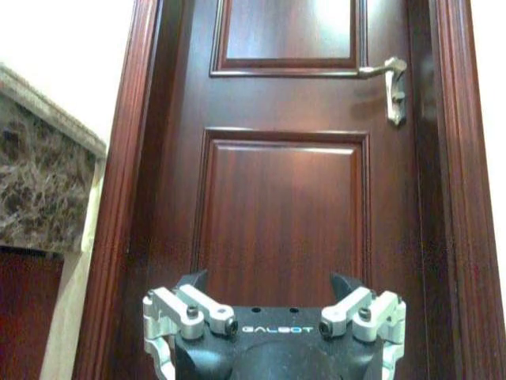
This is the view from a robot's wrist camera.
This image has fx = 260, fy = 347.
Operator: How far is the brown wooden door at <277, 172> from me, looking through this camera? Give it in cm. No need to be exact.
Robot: 66
